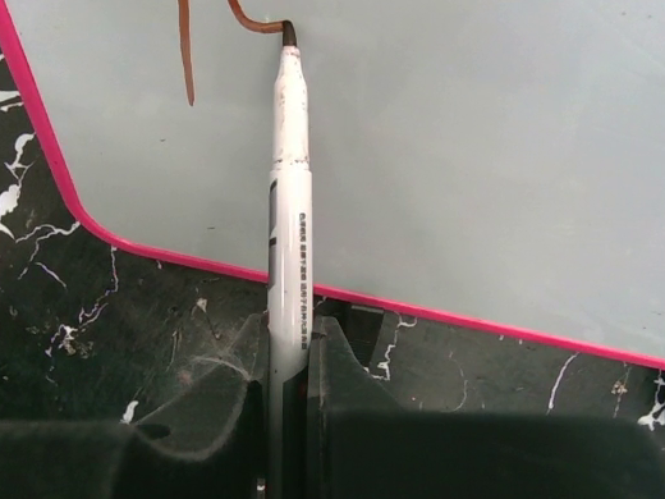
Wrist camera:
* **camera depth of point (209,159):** 17.6 centimeters
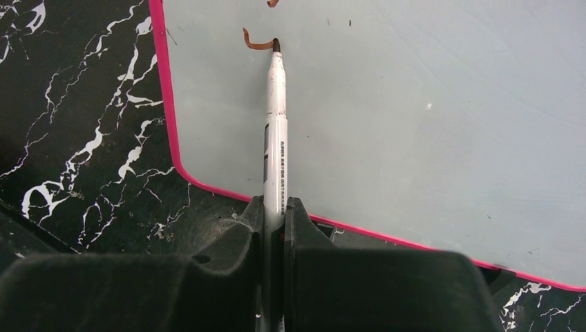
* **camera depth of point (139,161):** 24.8 centimeters
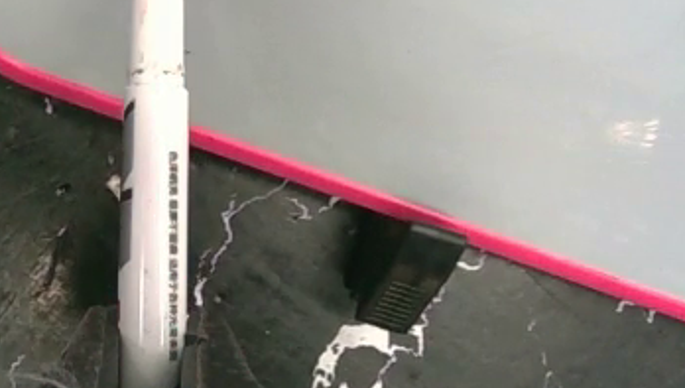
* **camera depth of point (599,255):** 19.8 centimeters
